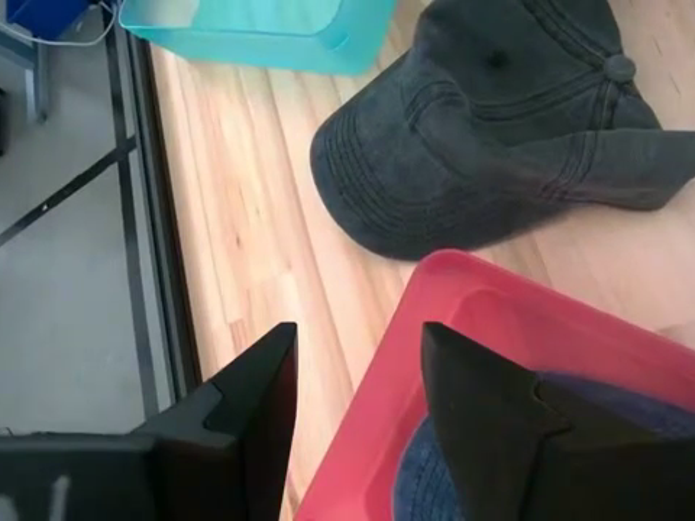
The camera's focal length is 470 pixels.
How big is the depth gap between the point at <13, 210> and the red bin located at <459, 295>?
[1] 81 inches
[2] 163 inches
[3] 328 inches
1
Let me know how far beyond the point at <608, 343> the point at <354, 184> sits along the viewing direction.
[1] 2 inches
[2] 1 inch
1
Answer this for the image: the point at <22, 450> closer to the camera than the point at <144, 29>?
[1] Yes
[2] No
1
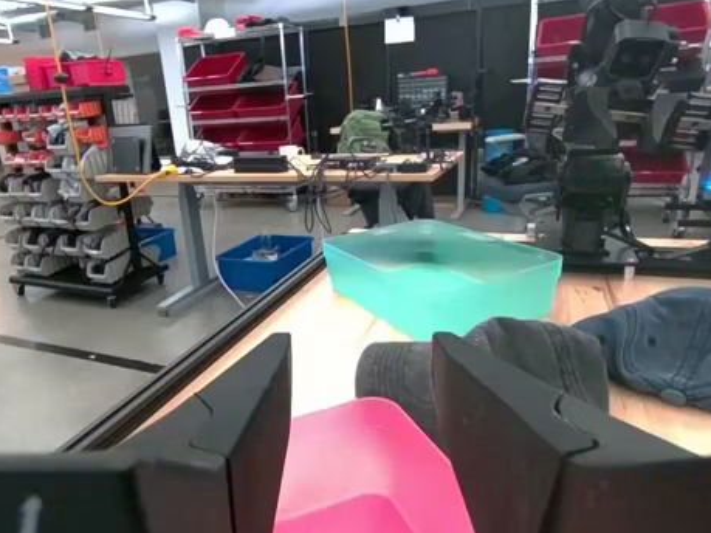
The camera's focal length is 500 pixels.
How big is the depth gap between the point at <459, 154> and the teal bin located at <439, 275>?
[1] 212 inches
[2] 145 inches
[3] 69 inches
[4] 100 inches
3
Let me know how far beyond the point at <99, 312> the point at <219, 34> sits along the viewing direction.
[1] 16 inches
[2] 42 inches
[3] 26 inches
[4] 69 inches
4
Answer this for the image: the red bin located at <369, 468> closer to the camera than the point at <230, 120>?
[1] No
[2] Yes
2
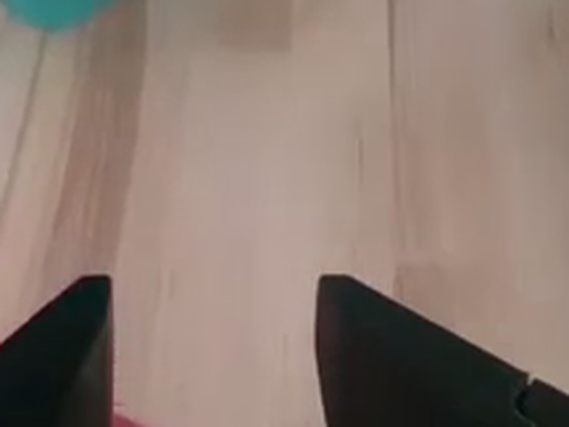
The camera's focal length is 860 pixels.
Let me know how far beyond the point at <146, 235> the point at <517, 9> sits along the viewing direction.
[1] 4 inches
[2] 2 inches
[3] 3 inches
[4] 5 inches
1
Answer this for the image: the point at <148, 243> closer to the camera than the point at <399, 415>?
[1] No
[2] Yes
1
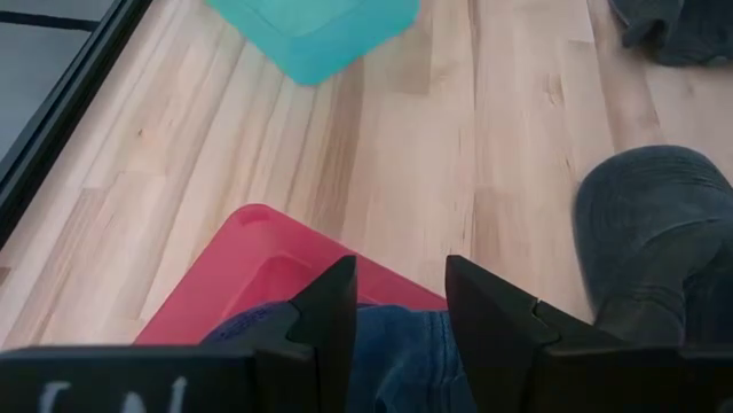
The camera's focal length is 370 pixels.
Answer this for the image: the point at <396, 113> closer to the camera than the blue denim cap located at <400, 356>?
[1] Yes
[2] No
2
